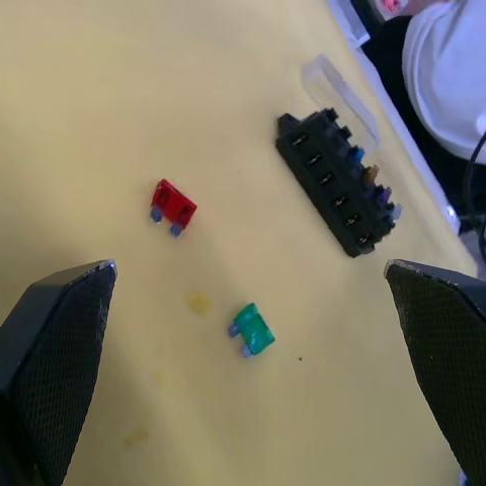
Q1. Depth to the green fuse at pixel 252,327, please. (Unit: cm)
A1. 15cm

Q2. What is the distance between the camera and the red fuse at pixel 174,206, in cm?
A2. 15cm

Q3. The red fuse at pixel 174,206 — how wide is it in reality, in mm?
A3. 17mm

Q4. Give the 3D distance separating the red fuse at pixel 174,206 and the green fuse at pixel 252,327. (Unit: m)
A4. 0.05m

